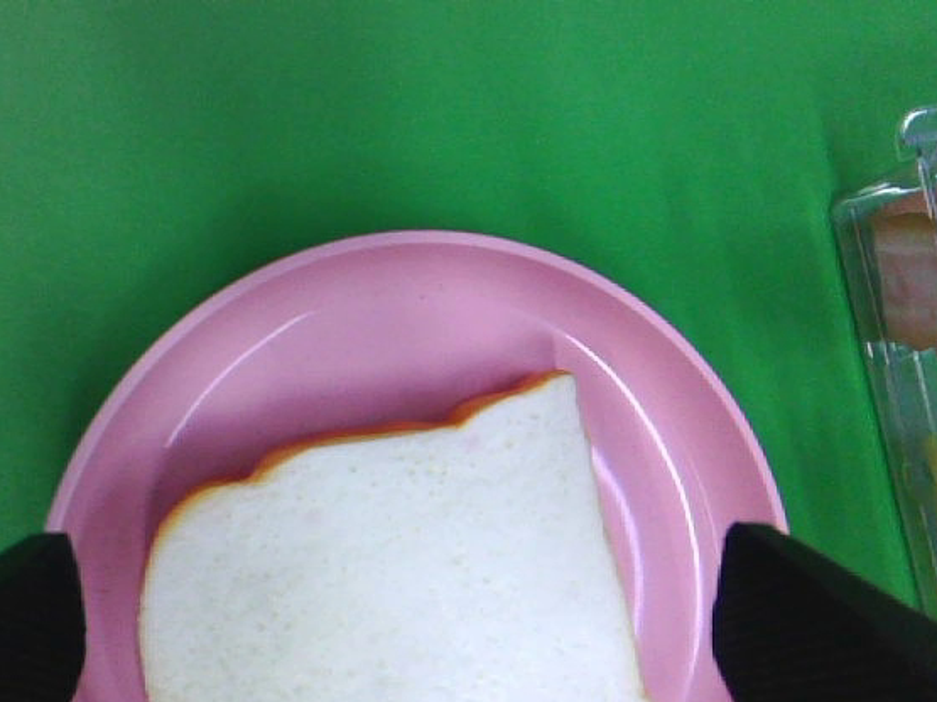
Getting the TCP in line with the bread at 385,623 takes 0.1 inches to the left and 2.6 inches down.
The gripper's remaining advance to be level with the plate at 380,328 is 5.0 inches.
